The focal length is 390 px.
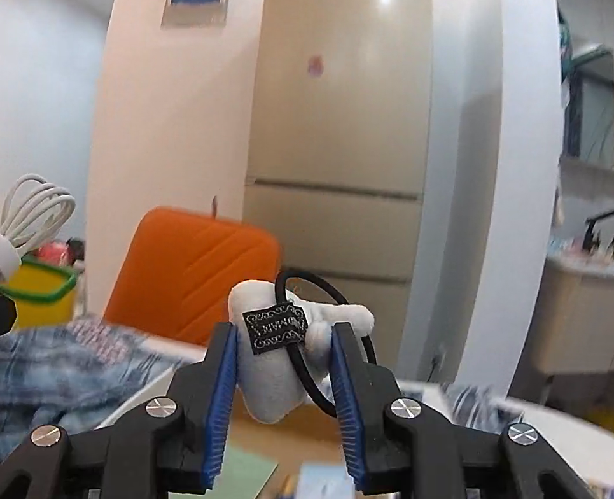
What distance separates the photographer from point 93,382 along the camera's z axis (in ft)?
1.252

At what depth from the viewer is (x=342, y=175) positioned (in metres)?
1.083

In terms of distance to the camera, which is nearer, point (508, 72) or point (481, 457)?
point (481, 457)

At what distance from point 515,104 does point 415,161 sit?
0.423 metres

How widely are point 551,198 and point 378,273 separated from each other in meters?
0.651

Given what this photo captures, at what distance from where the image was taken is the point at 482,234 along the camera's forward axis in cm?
120.0

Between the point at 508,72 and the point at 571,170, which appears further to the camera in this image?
the point at 571,170

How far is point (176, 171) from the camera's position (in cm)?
163.3

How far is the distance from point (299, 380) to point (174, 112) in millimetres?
1705

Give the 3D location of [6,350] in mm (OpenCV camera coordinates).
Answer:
(-324, 115, 322)

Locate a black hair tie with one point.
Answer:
(322, 284)

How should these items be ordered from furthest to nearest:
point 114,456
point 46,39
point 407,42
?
point 46,39 → point 407,42 → point 114,456

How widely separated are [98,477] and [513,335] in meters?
1.385

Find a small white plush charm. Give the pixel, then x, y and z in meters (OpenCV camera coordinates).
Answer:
(268,378), at (-0.011, 0.039, 0.114)

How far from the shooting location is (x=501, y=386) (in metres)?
1.235

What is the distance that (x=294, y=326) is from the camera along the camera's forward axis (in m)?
0.118

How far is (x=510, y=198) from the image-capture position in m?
1.124

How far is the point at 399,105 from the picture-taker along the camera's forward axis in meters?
1.038

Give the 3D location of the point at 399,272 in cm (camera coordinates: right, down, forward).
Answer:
(26.9, 6.7, 111.8)
